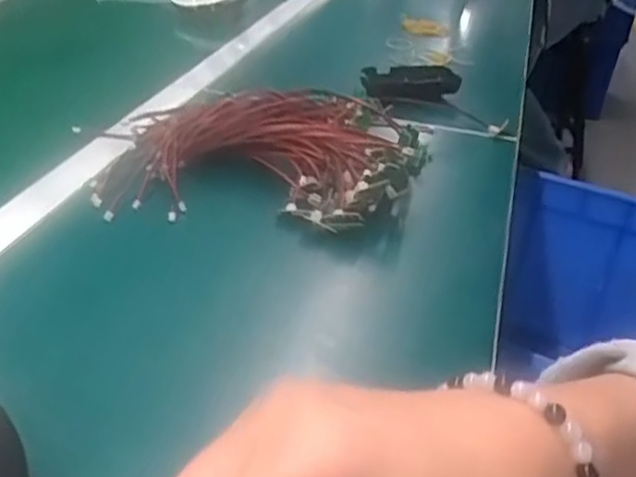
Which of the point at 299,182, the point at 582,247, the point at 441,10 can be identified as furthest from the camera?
the point at 441,10

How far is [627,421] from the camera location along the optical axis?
249 millimetres

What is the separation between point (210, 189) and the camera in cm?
54.1

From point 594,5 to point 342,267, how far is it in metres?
1.655

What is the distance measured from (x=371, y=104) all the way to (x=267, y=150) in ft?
0.428

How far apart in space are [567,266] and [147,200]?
0.665 m

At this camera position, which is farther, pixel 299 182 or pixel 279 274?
pixel 299 182

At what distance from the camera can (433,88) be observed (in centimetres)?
73.2

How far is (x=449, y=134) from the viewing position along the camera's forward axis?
67.9 centimetres

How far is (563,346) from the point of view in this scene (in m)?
1.025

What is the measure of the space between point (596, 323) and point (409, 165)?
1.951ft

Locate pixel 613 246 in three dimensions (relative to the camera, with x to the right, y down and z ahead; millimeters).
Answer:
(414, 11, 925)

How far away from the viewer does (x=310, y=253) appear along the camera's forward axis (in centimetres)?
50.4

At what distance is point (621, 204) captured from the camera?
90.2 cm

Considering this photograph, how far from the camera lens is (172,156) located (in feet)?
1.868

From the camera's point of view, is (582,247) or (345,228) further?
(582,247)

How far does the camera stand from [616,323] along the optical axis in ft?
3.225

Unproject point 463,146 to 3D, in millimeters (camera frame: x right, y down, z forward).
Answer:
(148, -94, 672)

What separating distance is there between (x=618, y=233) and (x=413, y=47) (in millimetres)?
384

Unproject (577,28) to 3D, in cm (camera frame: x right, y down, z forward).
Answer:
(73.8, -59.9, 187.7)

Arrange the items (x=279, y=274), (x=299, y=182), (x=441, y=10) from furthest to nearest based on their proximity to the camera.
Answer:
(x=441, y=10) > (x=299, y=182) > (x=279, y=274)

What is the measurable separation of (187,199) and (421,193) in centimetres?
21.2
